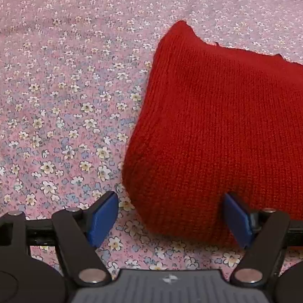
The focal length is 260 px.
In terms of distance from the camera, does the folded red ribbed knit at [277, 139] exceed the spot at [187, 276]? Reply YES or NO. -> YES
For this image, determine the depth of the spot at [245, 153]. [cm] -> 15.4 cm
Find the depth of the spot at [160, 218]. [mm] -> 154 mm
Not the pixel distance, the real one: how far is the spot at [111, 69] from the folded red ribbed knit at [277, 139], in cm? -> 18.7 cm
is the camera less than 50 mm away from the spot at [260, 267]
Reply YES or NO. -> NO
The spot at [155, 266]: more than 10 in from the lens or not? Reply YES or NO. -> NO
